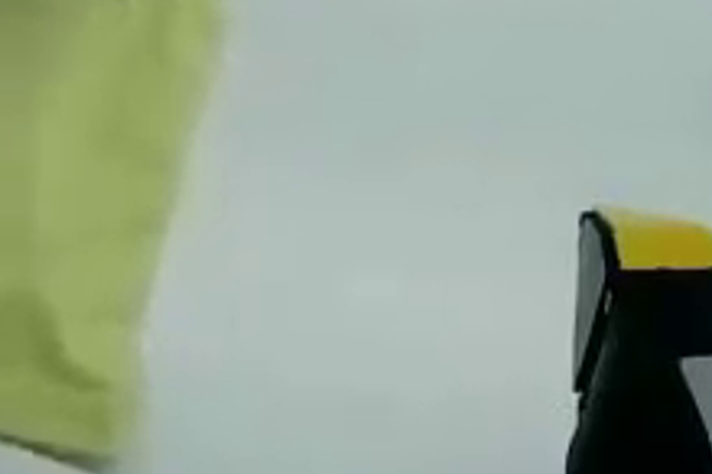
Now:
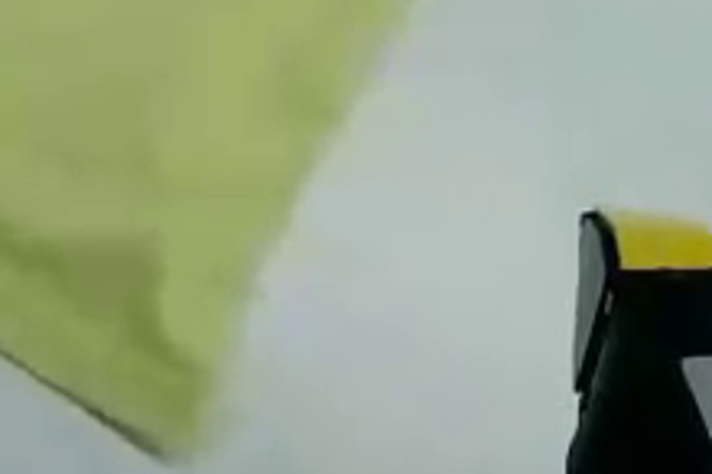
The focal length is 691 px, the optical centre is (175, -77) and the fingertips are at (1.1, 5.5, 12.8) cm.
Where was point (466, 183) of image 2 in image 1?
[311, 181]
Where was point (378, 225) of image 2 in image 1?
[238, 235]
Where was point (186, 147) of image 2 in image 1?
[51, 213]
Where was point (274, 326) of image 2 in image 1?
[166, 341]
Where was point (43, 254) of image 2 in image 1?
out of view
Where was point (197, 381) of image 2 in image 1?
[110, 397]
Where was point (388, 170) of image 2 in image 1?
[235, 188]
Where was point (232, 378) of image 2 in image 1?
[141, 389]
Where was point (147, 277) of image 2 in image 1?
[45, 323]
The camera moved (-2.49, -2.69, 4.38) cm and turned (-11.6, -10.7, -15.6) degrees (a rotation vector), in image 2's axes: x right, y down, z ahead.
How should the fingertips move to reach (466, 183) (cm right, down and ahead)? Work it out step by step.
Match in image 1: (311, 181)
Lens distortion: too large to triangulate
Estimated depth ≈ 21.3 cm
Right of the camera ≈ 10.1 cm
Down from the camera ≈ 9.1 cm
Offset = (right, down, depth) - fingertips = (10.1, 9.1, 21.3) - (1.1, 5.5, 12.8) = (9.0, 3.6, 8.5) cm
Would the fingertips close on that exact spot? no
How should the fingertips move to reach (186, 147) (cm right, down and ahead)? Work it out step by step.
Match in image 1: (51, 213)
Lens distortion: too large to triangulate
Estimated depth ≈ 22.4 cm
Right of the camera ≈ 0.4 cm
Down from the camera ≈ 7.6 cm
Offset = (right, down, depth) - fingertips = (0.4, 7.6, 22.4) - (1.1, 5.5, 12.8) = (-0.7, 2.1, 9.6) cm
Would the fingertips close on that exact spot? no
